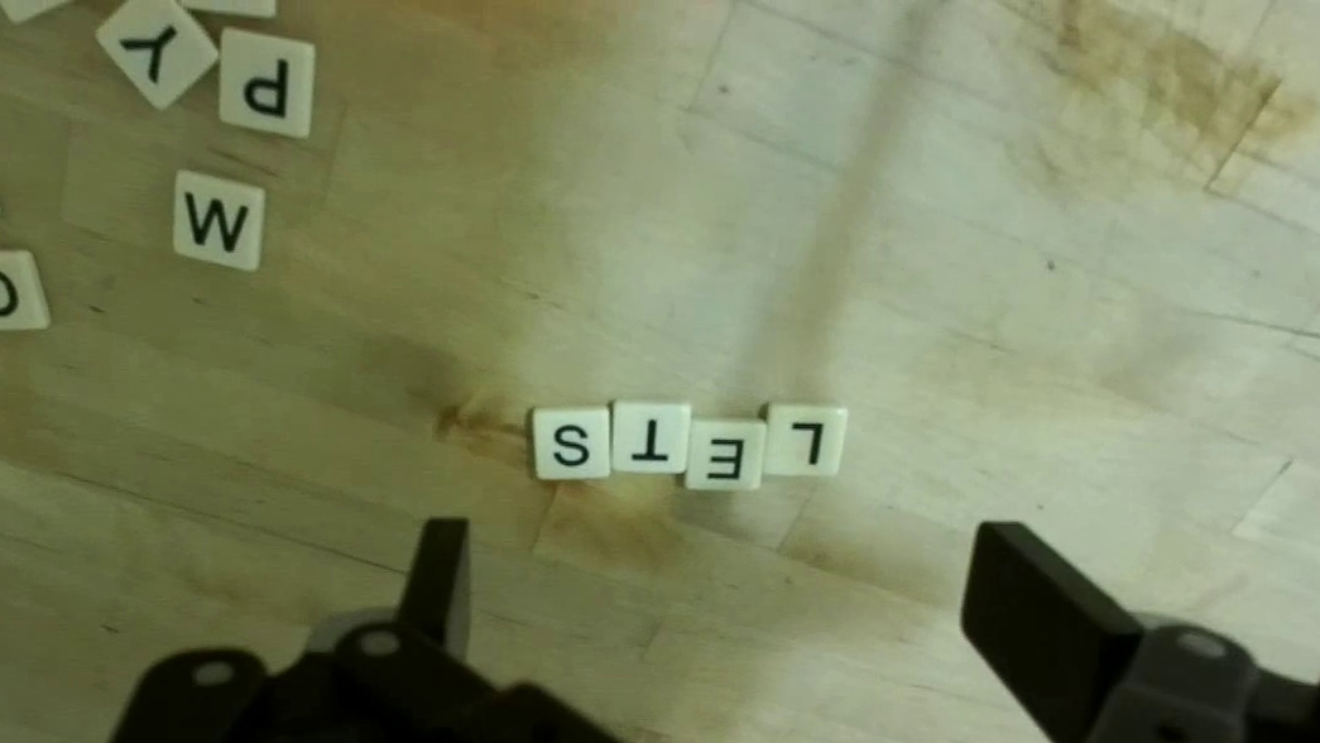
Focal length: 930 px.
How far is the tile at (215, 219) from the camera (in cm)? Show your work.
Actual size ≈ 2.0 cm
Edges: (173, 210), (262, 231)
Apparent size = √((262 − 173)² + (231 − 210)²) = 91 px
Distance = focal length × actual size ÷ apparent size = 930 × 2.0 ÷ 91 = 20.4 cm
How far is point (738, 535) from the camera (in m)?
0.24
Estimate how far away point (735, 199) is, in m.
0.20
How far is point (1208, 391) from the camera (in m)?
0.22
